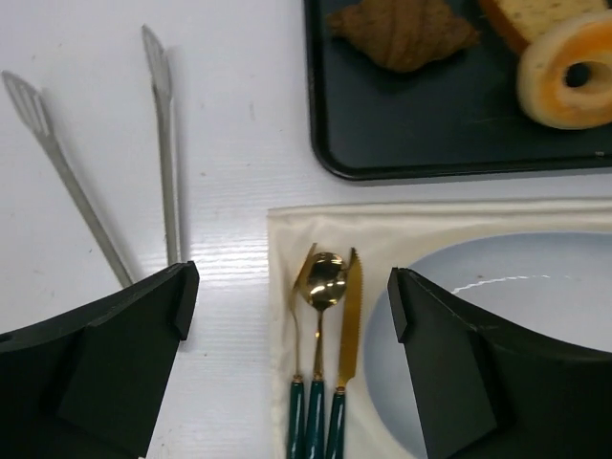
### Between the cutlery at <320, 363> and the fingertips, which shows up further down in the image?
the cutlery at <320, 363>

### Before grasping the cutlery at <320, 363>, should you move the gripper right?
yep

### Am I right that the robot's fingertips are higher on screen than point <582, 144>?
nope

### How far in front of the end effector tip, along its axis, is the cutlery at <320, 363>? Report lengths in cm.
2.8 cm

